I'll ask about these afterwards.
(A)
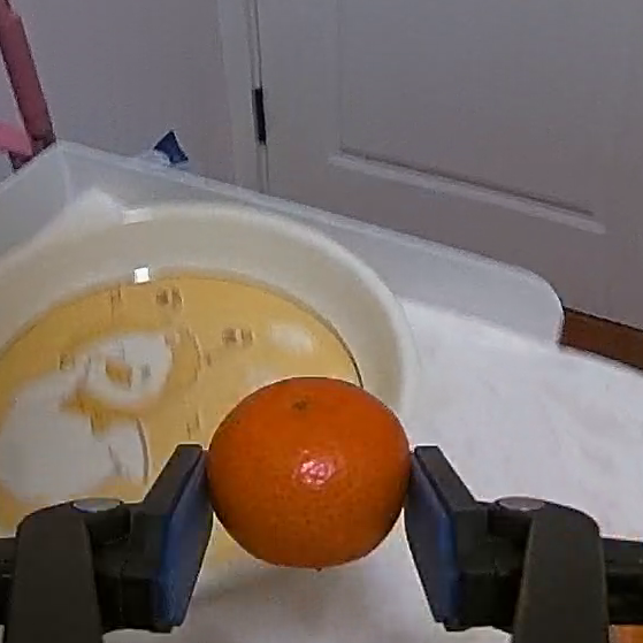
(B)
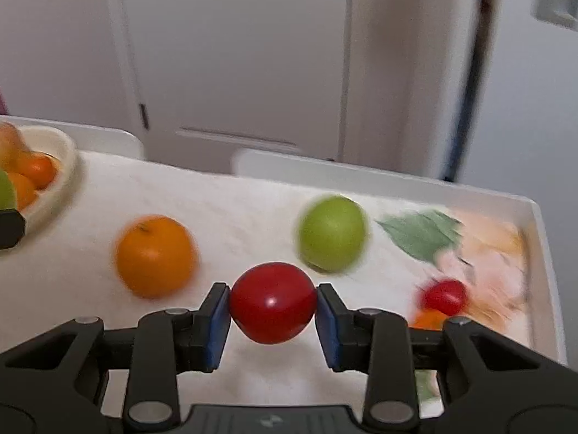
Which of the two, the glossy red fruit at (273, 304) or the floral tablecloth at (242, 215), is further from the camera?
the floral tablecloth
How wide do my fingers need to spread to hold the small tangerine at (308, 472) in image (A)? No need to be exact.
about 3 cm
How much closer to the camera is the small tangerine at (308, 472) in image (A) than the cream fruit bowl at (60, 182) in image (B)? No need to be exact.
22 cm
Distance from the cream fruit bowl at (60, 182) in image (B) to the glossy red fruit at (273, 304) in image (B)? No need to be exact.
about 30 cm
